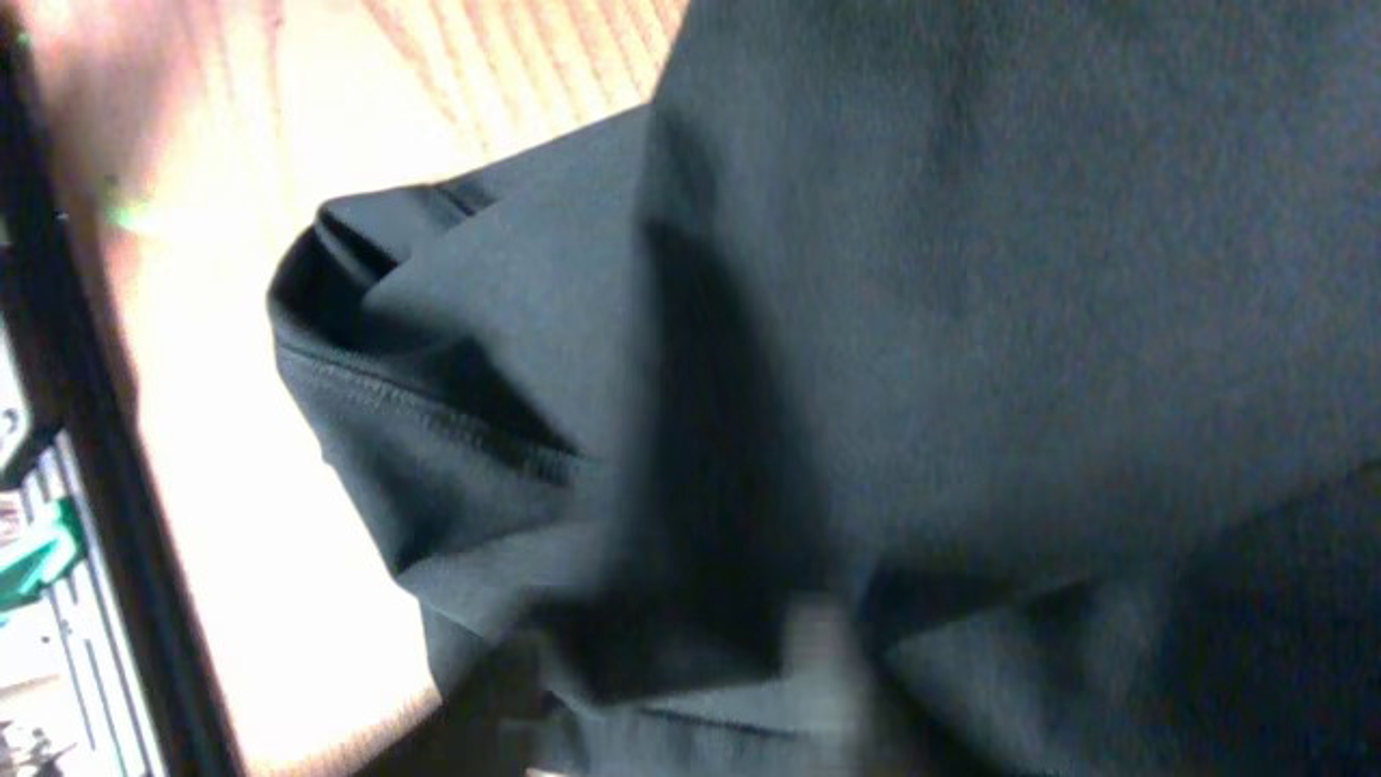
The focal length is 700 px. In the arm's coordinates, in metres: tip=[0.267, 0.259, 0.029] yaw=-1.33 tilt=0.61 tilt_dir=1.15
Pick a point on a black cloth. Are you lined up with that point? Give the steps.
Black cloth: at (974, 281)
Going straight down, the gripper lands at: (754, 587)
Gap right in the image ≈ 0.033 m
Gap up in the image ≈ 0.050 m
Image right, in the arm's axes = (cos(yaw), sin(yaw)) = (cos(-1.33), sin(-1.33)) = (0.238, -0.971)
Image up, in the arm's axes = (-sin(yaw), cos(yaw)) = (0.971, 0.238)
Move = gap right × image right + gap up × image up = 0.033 × (0.238, -0.971) + 0.050 × (0.971, 0.238) = (0.056, -0.020) m
New position = tip + move = (0.267, 0.259) + (0.056, -0.020) = (0.323, 0.239) m
Distance to move = √(0.056² + (-0.020)²) = 0.059 m
Lined up (within 0.02 m)? 0.059 ≥ 0.02, so no
